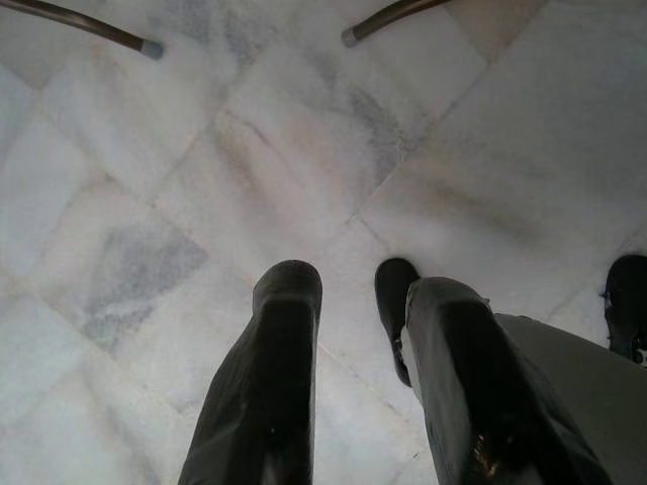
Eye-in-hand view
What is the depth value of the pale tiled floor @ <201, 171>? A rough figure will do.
Roughly 0.67 m from the viewpoint.
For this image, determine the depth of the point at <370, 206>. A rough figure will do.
0.65 m or so.
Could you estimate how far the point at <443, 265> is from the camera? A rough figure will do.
Approximately 0.64 m.
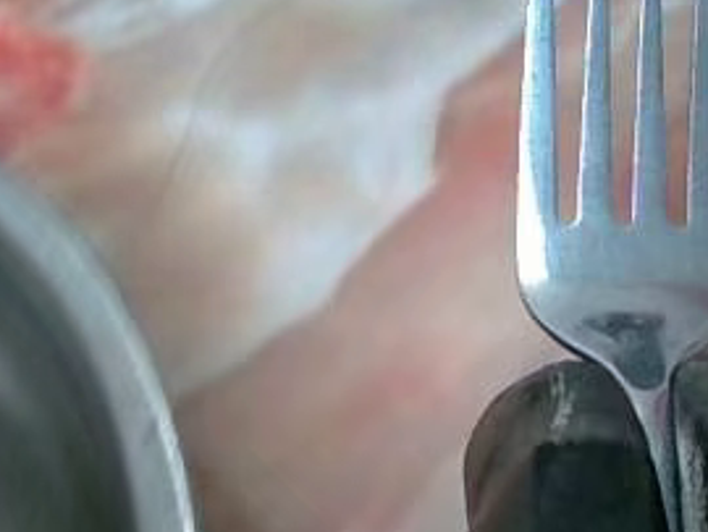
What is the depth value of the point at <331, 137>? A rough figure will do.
Roughly 0.17 m from the viewpoint.
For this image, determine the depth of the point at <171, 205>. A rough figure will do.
0.17 m or so.
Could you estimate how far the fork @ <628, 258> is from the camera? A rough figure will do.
Approximately 0.13 m.
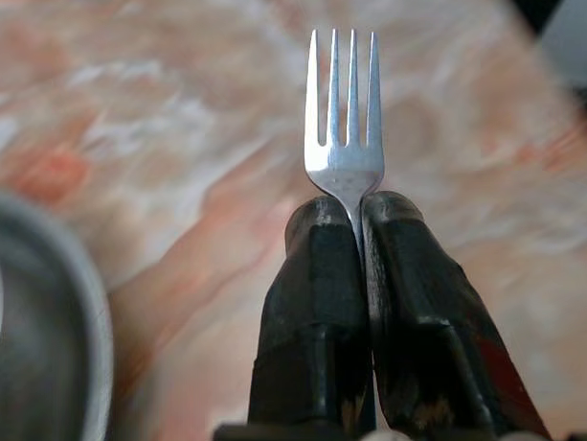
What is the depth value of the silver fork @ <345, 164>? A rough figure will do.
Roughly 0.11 m from the viewpoint.
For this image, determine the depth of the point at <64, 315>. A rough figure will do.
0.15 m or so.
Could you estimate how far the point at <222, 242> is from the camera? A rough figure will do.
Approximately 0.18 m.
